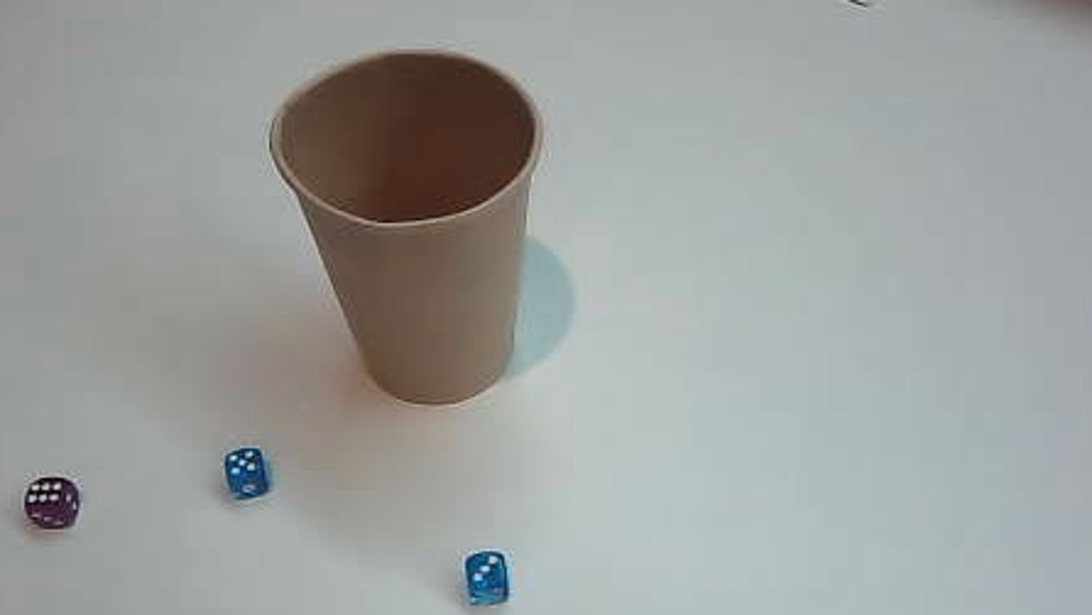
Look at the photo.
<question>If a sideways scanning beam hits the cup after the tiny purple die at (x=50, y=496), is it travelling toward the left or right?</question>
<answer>right</answer>
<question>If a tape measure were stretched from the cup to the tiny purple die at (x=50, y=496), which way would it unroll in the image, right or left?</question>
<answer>left</answer>
